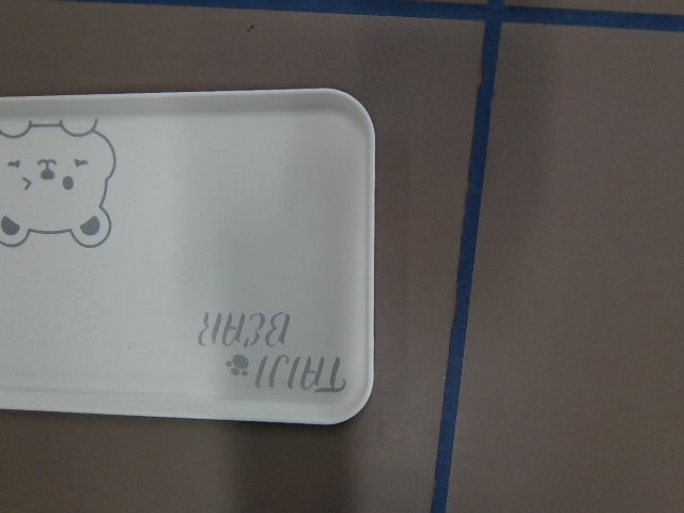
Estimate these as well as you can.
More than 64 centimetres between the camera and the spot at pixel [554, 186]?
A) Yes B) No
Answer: B) No
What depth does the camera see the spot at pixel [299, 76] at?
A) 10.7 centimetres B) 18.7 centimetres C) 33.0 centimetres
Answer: C) 33.0 centimetres
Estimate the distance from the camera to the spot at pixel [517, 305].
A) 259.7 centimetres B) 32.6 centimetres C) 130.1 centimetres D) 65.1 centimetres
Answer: B) 32.6 centimetres
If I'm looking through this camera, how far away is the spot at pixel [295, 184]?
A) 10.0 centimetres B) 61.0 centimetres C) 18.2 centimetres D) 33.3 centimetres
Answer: D) 33.3 centimetres
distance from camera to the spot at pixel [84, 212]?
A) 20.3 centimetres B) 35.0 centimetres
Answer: B) 35.0 centimetres
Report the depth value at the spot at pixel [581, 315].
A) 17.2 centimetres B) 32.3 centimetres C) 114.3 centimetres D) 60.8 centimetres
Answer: B) 32.3 centimetres
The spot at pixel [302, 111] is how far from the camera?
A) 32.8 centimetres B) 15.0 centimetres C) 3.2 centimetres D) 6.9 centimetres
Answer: A) 32.8 centimetres
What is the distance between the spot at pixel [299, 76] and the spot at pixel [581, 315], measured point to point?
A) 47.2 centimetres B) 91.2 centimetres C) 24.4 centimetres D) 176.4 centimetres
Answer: C) 24.4 centimetres
